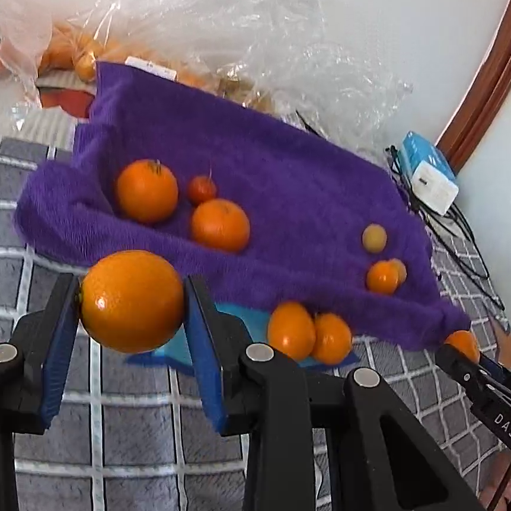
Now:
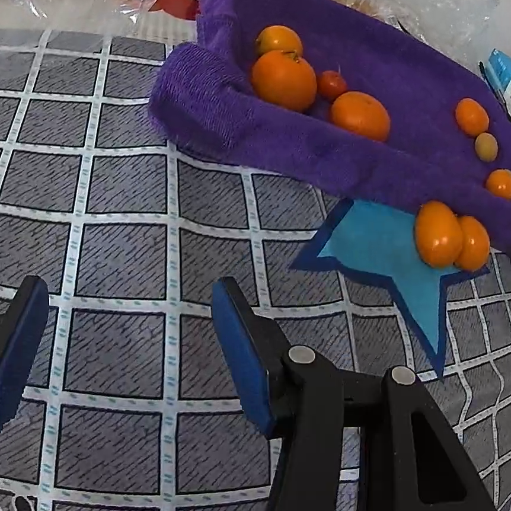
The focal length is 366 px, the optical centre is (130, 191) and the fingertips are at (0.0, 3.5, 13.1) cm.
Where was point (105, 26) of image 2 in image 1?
[1, 124]
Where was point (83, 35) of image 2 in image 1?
out of view
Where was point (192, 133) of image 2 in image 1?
[50, 240]
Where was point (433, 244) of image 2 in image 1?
[282, 342]
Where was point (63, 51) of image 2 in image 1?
out of view
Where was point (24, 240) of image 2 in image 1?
out of view
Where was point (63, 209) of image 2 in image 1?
out of view
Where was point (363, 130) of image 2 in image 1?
[215, 240]
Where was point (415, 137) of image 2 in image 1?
[292, 234]
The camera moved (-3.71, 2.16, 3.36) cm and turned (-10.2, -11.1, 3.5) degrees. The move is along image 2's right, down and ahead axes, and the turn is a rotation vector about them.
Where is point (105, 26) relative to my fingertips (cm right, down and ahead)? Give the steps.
Match in image 1: (1, 124)
Lens distortion: too large to triangulate
Depth ≈ 24.0 cm
Right of the camera ≈ -1.8 cm
Down from the camera ≈ -11.6 cm
From the fingertips = (right, down, depth) − fingertips = (-1.8, -11.6, 24.0) − (0.0, 3.5, 13.1) = (-1.8, -15.1, 10.9) cm
Between the fingers? no
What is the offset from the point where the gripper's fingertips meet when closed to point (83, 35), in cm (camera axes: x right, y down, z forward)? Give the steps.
Match in image 1: out of view, so can't triangulate
Depth ≈ 23.5 cm
Right of the camera ≈ -3.3 cm
Down from the camera ≈ -10.8 cm
From the fingertips = (right, down, depth) − fingertips = (-3.3, -10.8, 23.5) − (0.0, 3.5, 13.1) = (-3.3, -14.3, 10.4) cm
Between the fingers? no
